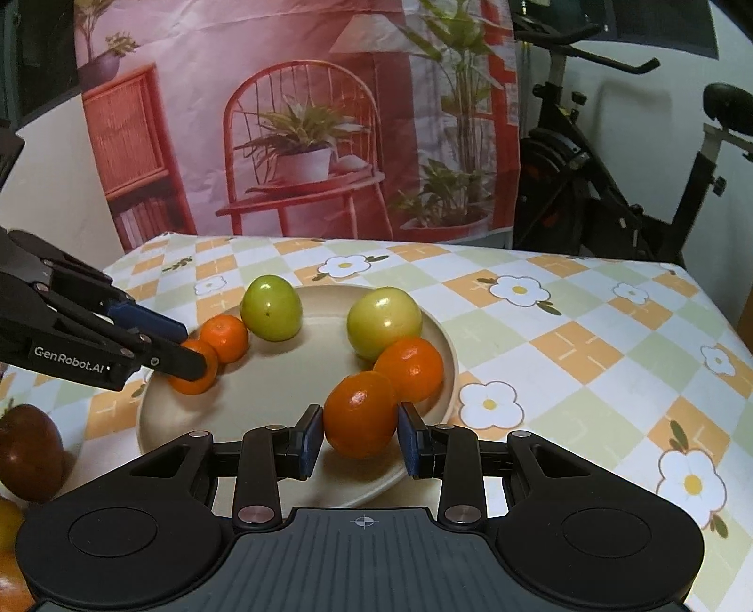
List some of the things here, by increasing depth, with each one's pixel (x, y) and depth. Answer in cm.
- green apple: [383, 316], 20.6 cm
- beige round plate: [274, 383], 22.5 cm
- green apple: [270, 308], 23.8 cm
- black exercise bike: [569, 202], 96.1 cm

